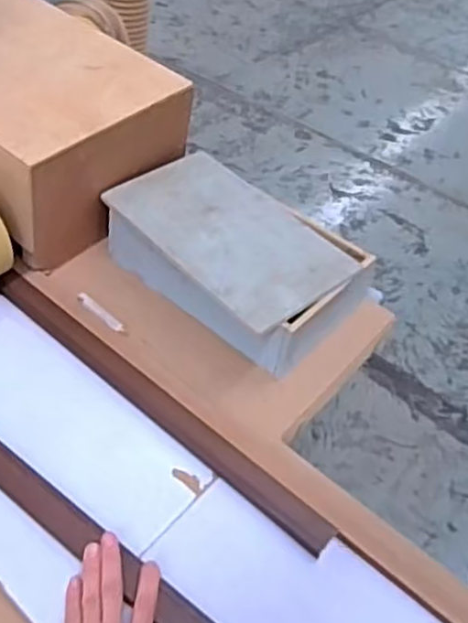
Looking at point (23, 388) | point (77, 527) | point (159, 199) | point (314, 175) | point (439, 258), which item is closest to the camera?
point (77, 527)

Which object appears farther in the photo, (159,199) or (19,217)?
(159,199)

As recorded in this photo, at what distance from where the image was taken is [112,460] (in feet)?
2.400

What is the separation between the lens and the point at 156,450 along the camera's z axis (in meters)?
0.745

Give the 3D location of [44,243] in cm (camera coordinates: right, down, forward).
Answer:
(-23.0, -8.2, 85.0)

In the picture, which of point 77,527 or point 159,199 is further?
point 159,199

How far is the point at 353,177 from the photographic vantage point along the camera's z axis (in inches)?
101.49

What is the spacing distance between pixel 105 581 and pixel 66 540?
6.2 centimetres

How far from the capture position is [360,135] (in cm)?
277.8

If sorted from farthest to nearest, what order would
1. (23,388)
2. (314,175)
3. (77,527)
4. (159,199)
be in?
(314,175) > (159,199) > (23,388) > (77,527)

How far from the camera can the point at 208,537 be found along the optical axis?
2.273ft

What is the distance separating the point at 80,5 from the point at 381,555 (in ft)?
2.831

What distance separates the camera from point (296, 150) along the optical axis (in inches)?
105.07

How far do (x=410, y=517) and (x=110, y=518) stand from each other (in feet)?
3.907

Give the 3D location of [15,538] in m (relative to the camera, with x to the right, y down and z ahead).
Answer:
(-0.200, 0.203, 0.668)

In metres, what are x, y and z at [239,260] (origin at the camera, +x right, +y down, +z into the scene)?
(0.005, -0.061, 0.833)

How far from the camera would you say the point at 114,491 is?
70.9 centimetres

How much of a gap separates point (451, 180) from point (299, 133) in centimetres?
58.4

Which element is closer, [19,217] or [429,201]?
[19,217]

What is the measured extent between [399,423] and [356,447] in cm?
14.9

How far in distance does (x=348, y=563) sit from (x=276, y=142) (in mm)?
2169

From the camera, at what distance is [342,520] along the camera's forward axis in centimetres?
72.1

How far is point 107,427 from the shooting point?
757 mm
